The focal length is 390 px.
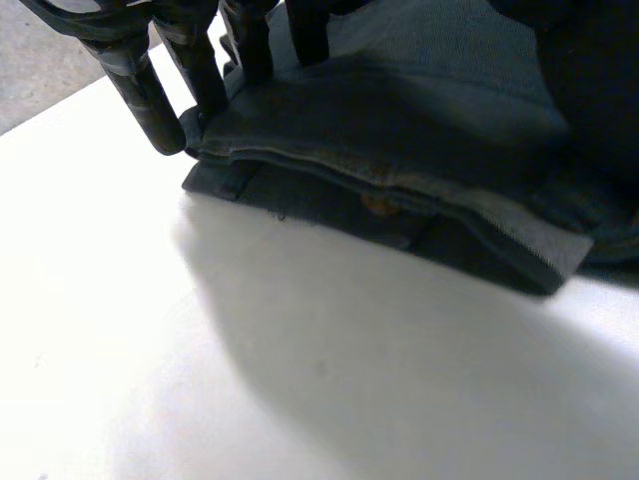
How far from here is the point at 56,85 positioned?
1.735 ft
